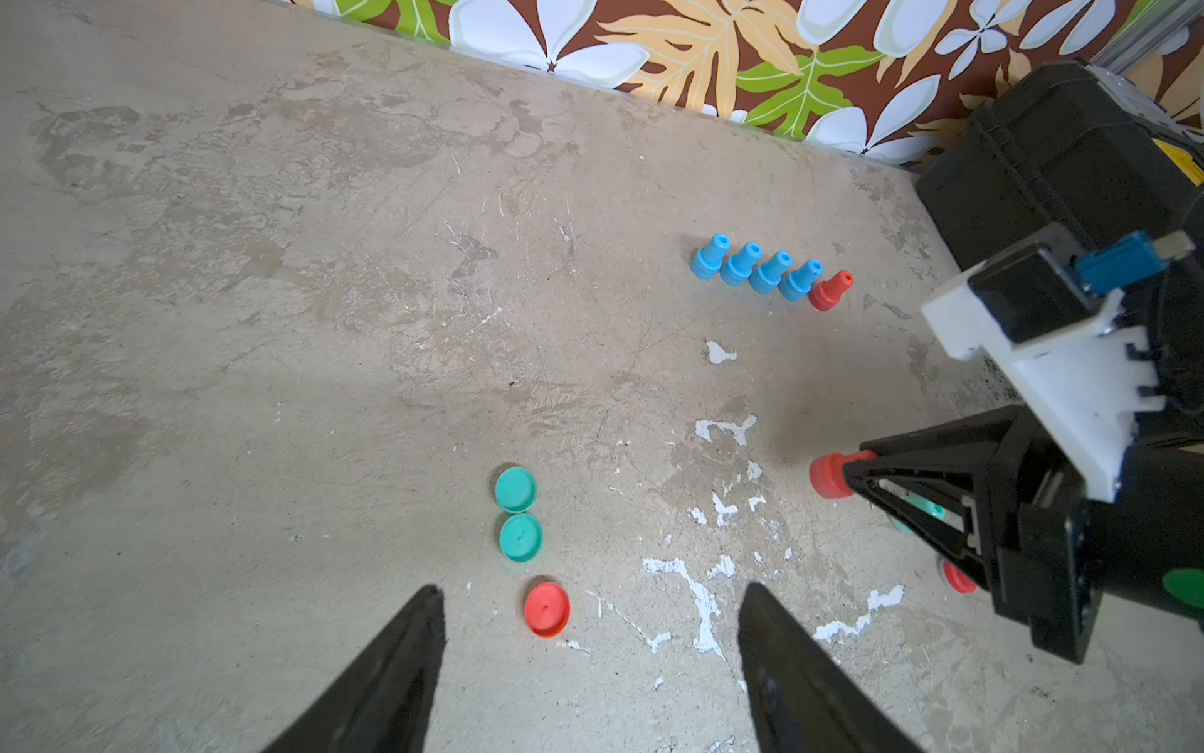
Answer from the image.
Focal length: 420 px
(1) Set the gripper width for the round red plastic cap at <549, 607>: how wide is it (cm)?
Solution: About 2.8 centimeters
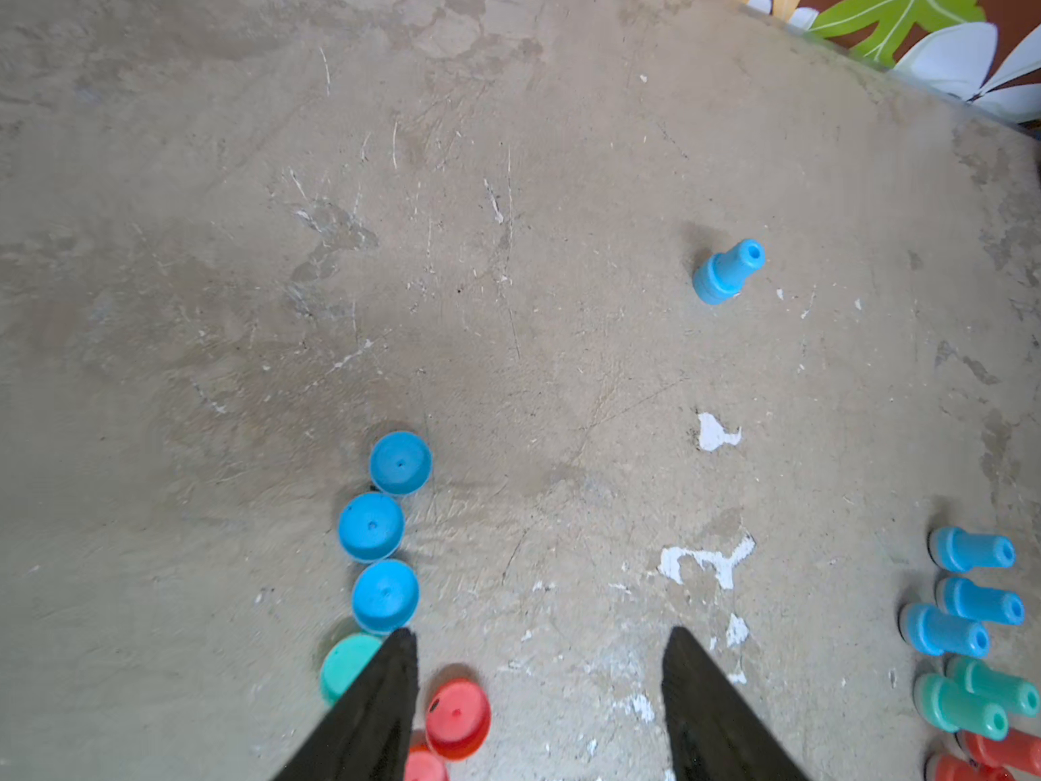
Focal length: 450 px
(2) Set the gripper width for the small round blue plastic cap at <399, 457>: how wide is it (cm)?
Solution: About 2.6 centimeters
